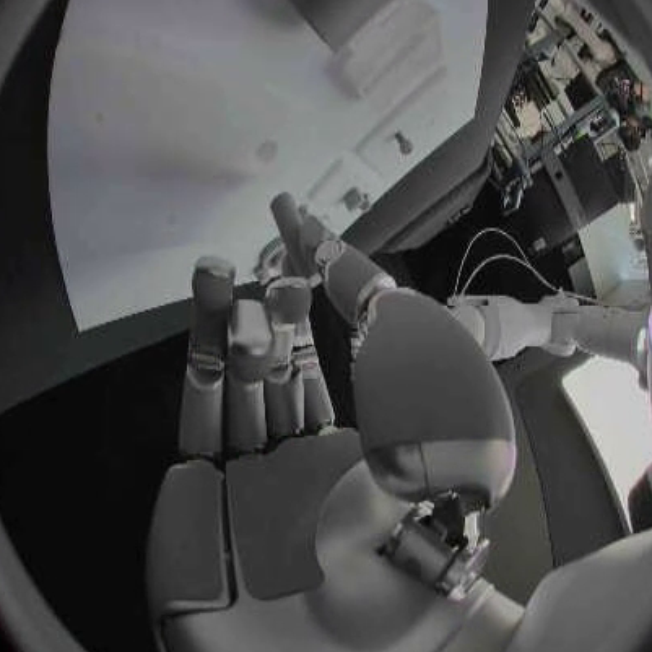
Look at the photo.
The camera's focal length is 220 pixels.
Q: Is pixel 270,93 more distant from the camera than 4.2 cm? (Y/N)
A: Y
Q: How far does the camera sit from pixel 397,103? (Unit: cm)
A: Approximately 14.8 cm
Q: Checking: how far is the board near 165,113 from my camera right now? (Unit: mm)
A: Approximately 63 mm
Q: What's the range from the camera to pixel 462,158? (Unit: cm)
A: Approximately 37.9 cm
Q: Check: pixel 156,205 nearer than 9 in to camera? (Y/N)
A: Y
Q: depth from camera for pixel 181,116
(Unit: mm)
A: Approximately 70 mm
